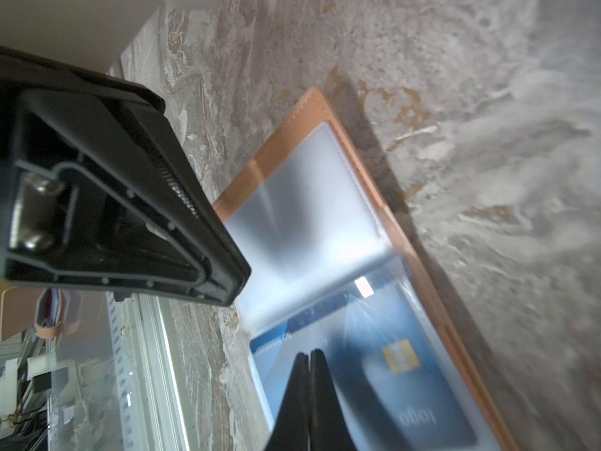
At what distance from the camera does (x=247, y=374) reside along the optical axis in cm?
15.4

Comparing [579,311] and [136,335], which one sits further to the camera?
[136,335]

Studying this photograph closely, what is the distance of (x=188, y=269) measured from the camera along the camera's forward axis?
0.331 feet

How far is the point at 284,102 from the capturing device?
14.5 centimetres

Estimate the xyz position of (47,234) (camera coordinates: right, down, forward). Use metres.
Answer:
(-0.087, 0.003, 0.088)

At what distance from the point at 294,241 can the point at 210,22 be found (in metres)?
0.192

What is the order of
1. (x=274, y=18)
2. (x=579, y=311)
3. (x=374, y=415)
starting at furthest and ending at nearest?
(x=274, y=18) → (x=374, y=415) → (x=579, y=311)

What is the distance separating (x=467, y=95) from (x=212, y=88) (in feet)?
0.574

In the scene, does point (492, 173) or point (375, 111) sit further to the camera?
point (375, 111)

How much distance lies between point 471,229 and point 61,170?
0.132m

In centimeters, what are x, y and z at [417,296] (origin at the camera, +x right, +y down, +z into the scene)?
(3.9, 2.2, 8.3)

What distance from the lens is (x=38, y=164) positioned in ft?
0.244

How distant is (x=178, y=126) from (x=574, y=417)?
0.278m

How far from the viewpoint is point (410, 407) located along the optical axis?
0.269ft

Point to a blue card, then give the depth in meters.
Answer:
[392, 371], 0.085 meters

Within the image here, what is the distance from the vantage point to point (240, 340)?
0.159 meters

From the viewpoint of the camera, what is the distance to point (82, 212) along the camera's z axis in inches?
3.55

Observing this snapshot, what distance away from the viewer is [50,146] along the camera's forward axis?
0.252ft
